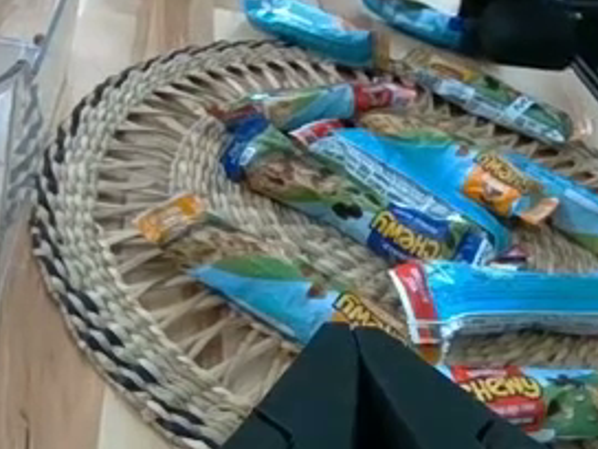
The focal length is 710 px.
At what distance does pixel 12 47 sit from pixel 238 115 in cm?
17.4

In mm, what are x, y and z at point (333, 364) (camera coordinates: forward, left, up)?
(88, -4, -17)

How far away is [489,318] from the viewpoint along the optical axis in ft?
0.88

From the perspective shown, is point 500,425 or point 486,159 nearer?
point 500,425

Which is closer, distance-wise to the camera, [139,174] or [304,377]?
[304,377]

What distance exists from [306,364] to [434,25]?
49.0 centimetres

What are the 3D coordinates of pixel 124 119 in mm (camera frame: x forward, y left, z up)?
(341, 83, 50)

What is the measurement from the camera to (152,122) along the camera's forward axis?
0.35 m

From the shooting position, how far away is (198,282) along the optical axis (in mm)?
274

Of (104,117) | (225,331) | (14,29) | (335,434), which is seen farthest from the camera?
(14,29)

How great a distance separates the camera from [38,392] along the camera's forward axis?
24.6 cm

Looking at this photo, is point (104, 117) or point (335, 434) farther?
point (104, 117)

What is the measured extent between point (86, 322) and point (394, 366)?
18.9cm

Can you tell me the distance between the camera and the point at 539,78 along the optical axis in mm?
585

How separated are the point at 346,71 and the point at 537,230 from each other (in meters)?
0.16

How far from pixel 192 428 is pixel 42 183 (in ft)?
0.42

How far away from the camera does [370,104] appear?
0.41 metres

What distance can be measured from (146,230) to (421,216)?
116 mm

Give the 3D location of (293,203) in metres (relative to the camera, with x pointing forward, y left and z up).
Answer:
(0.314, 0.002, 0.009)

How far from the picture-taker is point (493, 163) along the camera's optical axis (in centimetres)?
36.4

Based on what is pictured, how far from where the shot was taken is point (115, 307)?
0.846ft

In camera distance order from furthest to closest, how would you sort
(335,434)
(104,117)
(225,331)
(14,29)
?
(14,29) > (104,117) > (225,331) > (335,434)

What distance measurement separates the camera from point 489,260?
313mm
